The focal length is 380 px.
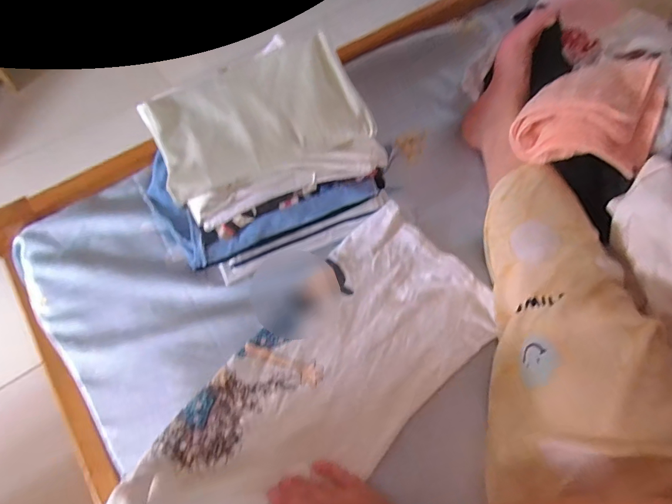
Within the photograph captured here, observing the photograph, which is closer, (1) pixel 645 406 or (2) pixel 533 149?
(1) pixel 645 406

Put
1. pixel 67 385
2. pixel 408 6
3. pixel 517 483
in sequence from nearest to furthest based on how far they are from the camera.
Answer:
pixel 517 483, pixel 67 385, pixel 408 6

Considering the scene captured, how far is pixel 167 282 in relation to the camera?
1.725ft

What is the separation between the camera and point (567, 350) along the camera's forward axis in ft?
1.274

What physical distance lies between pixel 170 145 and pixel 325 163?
0.604ft

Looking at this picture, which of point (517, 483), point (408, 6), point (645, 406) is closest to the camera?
point (645, 406)

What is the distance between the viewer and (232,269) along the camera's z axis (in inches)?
19.89

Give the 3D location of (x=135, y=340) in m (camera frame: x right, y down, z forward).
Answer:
(-0.265, 0.117, 0.502)

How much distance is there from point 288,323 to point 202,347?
117mm

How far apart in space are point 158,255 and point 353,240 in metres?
0.282

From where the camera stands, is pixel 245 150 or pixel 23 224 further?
pixel 23 224

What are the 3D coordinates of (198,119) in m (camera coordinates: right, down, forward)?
(-0.166, -0.161, 0.459)

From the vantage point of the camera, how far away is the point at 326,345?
499 mm

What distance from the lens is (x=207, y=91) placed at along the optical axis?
0.492m

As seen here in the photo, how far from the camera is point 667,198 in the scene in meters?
0.436

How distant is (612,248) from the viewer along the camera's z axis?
1.592 feet

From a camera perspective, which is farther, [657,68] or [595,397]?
[657,68]

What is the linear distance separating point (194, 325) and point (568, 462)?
1.472 feet

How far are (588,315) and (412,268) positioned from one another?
22.2cm

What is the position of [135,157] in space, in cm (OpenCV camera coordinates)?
(-33.7, -15.8, 63.5)

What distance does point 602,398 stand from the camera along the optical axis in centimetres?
35.5

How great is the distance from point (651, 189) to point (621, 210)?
0.036m

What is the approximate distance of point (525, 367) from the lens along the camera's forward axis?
43.2 cm
